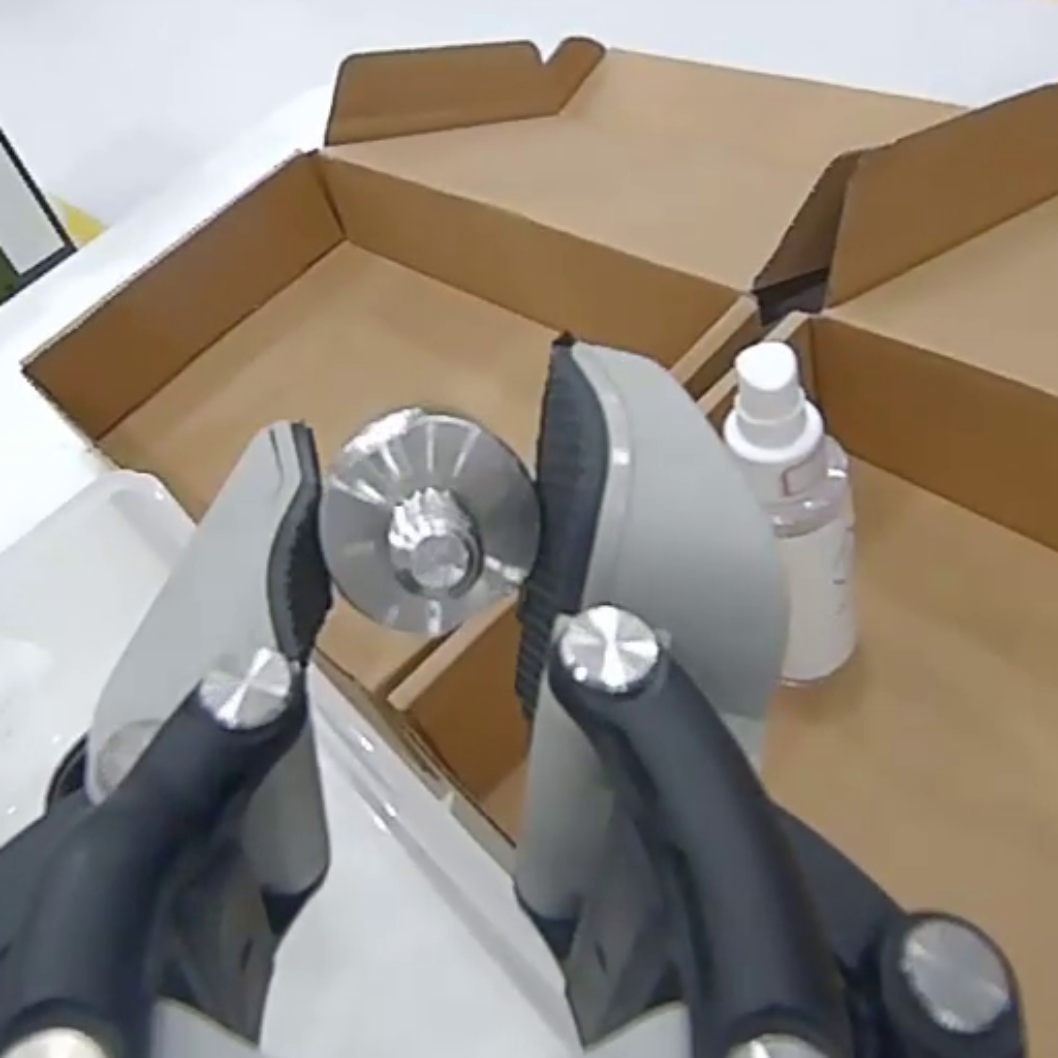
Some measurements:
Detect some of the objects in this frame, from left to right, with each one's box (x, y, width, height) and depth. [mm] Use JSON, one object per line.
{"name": "brown cardboard box", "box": [27, 39, 924, 469], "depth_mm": 511}
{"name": "white spray bottle", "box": [723, 341, 135, 343], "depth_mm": 265}

